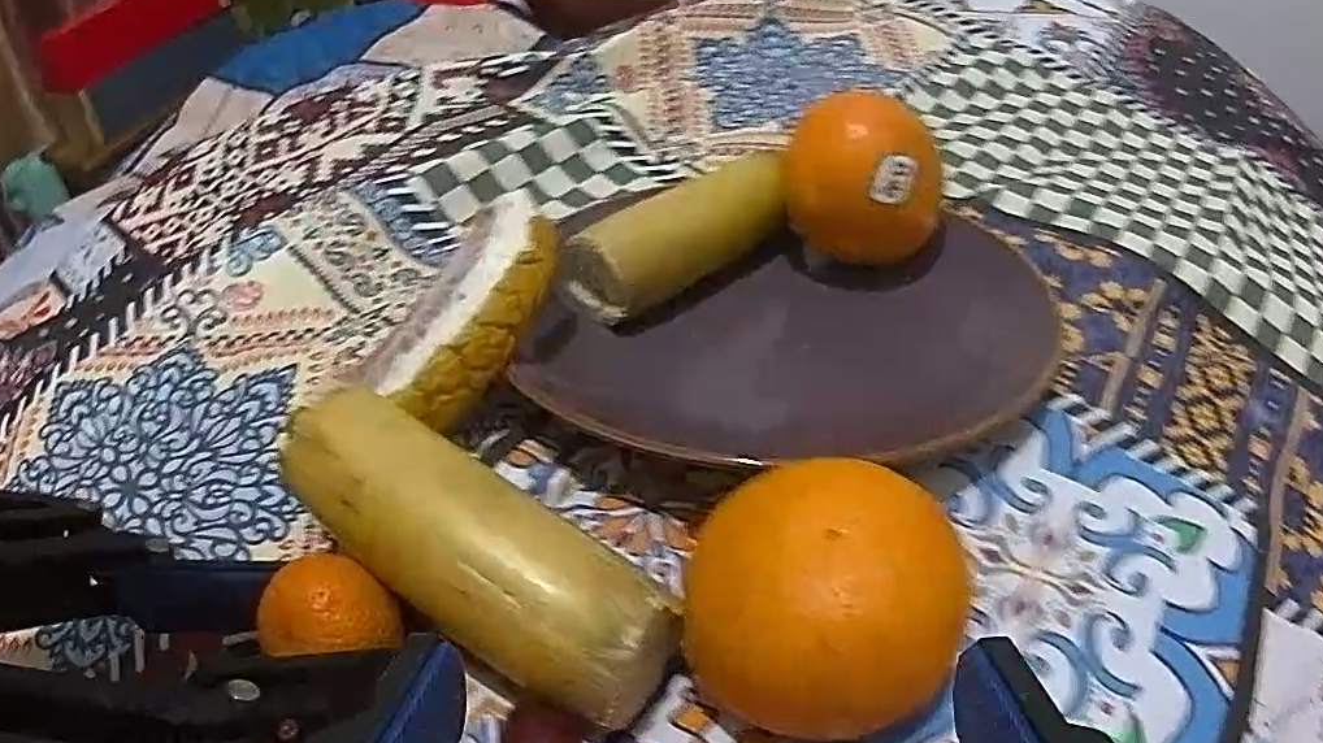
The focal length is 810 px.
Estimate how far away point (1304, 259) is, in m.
0.333
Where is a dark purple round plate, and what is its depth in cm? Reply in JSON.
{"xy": [775, 360], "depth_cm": 26.0}
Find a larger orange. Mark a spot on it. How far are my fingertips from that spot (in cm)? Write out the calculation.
Where the fingertips would meet: at (711, 673), depth ≈ 12.9 cm
Larger orange: at (825, 577), depth ≈ 15.2 cm
Ahead = object depth - fingertip depth = 15.2 - 12.9 = 2.3 cm
Right of the fingertips ≈ 2.2 cm
Down from the fingertips ≈ -1.2 cm
Distance = √(ahead² + right² + down²) = √(2.3² + 2.2² + (-1.2)²) = 3.4 cm
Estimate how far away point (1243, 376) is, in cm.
24.6
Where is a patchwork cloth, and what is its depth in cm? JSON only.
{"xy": [1222, 542], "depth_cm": 20.4}
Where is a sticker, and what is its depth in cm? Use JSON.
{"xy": [897, 173], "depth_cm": 26.6}
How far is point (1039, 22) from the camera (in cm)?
45.7
